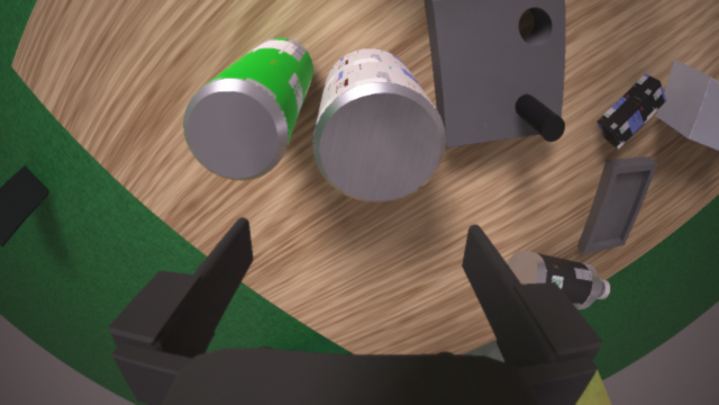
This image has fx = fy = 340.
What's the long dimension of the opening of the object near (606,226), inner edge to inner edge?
11.7 cm
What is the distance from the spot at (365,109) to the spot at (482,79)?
12.3 cm
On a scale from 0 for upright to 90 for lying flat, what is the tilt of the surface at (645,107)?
89 degrees
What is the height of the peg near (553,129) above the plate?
4.7 cm
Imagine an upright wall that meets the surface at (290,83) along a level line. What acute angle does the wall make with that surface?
0 degrees
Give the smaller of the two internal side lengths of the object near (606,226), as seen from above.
6.3 cm
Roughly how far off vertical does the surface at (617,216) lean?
90 degrees
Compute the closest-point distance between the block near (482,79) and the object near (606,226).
11.1 cm
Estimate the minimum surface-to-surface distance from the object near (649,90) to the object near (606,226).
3.0 cm
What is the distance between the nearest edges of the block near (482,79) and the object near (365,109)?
1.8 cm
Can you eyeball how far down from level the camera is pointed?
54 degrees
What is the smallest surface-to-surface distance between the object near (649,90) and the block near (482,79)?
6.8 cm
